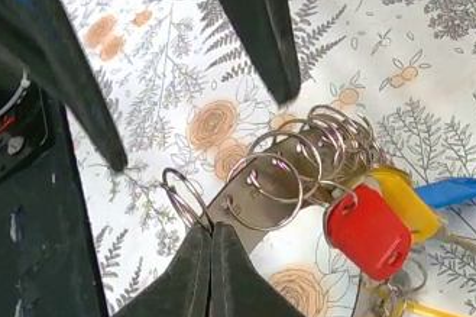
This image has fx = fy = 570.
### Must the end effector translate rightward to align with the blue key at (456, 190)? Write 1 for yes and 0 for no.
1

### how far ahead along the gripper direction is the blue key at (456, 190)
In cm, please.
7.1 centimeters.

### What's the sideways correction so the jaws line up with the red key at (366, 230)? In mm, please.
48 millimeters right.

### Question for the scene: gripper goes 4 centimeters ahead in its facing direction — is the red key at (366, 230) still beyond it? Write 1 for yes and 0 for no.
0

